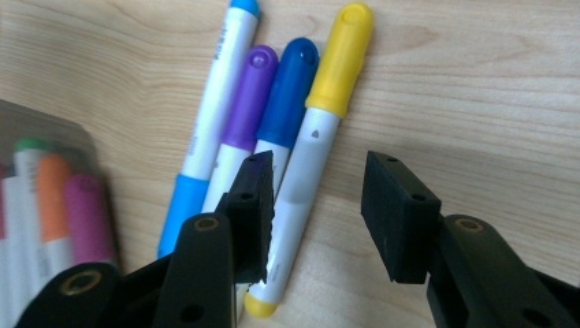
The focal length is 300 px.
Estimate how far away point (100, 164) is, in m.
0.174
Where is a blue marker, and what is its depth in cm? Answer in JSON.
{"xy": [285, 103], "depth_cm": 12.3}
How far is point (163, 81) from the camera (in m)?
0.164
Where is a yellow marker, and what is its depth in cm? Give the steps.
Location: (315, 146)
Endpoints: (292, 154), (325, 164)
Span in pixels = √((325 - 292)² + (164 - 154)²) = 34 px
Physical span ≈ 1.4 cm
Distance from the camera = focal length · physical span / span in pixels = 300 · 1.4 / 34 = 12.4 cm
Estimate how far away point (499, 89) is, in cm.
11.2
